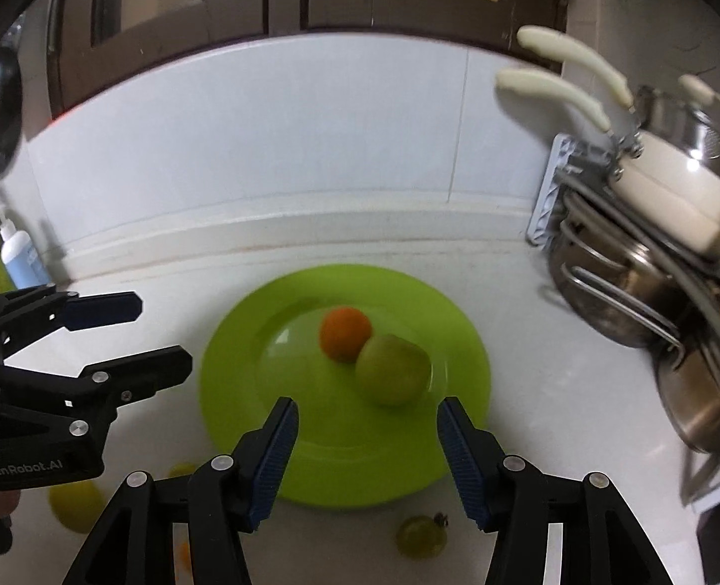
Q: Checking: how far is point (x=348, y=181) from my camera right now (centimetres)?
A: approximately 34 centimetres
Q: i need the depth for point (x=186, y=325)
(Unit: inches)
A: approximately 11 inches
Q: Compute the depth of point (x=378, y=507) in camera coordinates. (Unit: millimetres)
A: approximately 156 millimetres
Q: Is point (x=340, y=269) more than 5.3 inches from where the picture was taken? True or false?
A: true
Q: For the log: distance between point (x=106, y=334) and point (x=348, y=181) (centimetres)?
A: approximately 33 centimetres
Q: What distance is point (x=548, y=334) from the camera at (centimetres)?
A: approximately 27 centimetres
